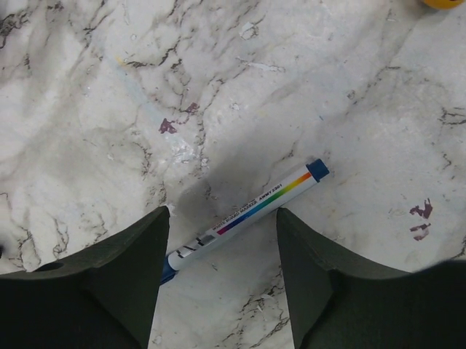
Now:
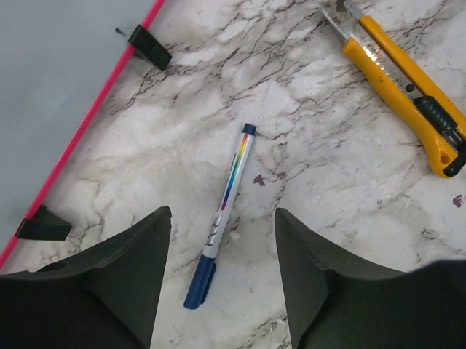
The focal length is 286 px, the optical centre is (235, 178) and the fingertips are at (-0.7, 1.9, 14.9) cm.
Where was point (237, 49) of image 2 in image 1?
out of view
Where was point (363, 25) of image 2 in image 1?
out of view
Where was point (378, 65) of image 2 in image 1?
out of view
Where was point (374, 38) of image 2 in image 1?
out of view
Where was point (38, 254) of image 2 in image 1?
out of view
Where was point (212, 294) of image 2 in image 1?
[173, 283]
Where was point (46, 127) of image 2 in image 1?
out of view
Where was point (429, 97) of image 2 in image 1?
out of view
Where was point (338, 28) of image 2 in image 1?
out of view
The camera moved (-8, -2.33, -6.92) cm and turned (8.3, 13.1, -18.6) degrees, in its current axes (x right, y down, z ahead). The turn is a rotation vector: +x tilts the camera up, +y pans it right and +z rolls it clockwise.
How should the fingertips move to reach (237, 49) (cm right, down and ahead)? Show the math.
Same point in image 1: out of view, so can't triangulate
Depth ≈ 20.5 cm
Right of the camera = (x − centre x) × depth / focal length = (237 − 235) × 20.5 / 286 = 0.1 cm
Down from the camera = (y − centre y) × depth / focal length = (49 − 178) × 20.5 / 286 = -9.2 cm
Offset = (right, down, depth) − fingertips = (0.1, -9.2, 20.5) − (-0.7, 1.9, 14.9) = (0.8, -11.1, 5.6) cm
Between the fingers? no
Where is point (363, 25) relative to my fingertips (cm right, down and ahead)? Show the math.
Same point in image 1: out of view, so can't triangulate
Depth ≈ 19.1 cm
Right of the camera ≈ 8.7 cm
Down from the camera ≈ -10.3 cm
Offset = (right, down, depth) − fingertips = (8.7, -10.3, 19.1) − (-0.7, 1.9, 14.9) = (9.4, -12.2, 4.2) cm
Between the fingers? no
